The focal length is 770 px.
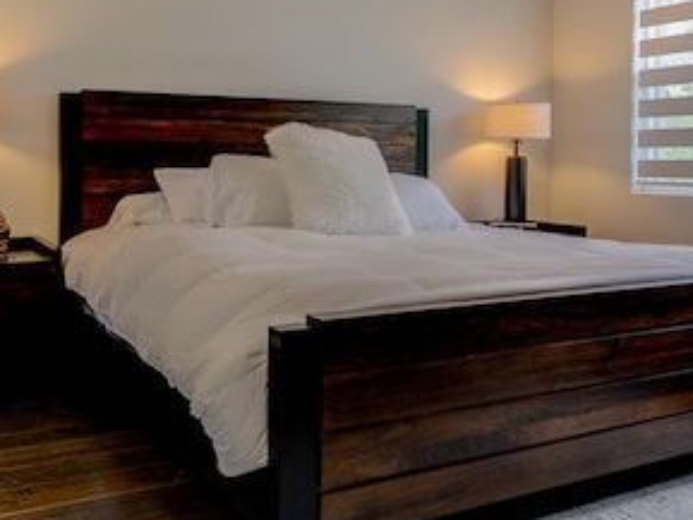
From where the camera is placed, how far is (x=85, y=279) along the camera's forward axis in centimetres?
302

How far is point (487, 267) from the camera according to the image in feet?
7.94

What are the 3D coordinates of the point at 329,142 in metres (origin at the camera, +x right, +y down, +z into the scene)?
(-0.08, -0.52, 3.32)

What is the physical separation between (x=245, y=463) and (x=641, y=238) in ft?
11.8

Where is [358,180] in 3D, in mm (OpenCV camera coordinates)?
(45, -345, 3252)

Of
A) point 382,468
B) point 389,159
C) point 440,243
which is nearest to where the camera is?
point 382,468

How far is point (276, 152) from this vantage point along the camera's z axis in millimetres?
3300

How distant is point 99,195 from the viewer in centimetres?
353

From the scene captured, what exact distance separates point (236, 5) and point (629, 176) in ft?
8.45

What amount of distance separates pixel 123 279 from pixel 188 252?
35cm

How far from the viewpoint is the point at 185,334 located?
212cm

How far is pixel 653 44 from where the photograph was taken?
4535 millimetres

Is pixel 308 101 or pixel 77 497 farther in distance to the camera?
pixel 308 101

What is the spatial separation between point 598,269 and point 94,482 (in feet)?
5.48

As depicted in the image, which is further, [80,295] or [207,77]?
[207,77]

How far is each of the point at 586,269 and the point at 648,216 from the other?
8.20 feet

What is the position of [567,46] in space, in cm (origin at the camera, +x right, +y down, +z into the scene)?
(144, -141, 502)

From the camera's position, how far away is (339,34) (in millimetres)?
4256

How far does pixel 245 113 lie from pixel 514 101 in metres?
1.97

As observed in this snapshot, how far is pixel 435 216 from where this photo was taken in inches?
145

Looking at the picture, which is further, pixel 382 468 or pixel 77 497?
pixel 77 497

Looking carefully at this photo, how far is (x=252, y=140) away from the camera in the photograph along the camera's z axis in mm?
3916

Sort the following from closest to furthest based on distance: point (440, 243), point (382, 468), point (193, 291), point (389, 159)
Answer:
point (382, 468)
point (193, 291)
point (440, 243)
point (389, 159)
